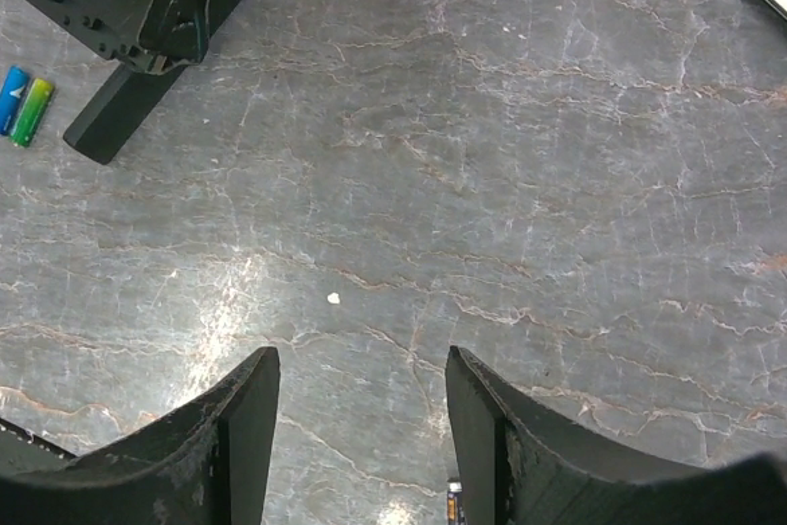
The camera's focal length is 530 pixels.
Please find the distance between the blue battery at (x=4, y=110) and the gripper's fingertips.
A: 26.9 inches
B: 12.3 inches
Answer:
B
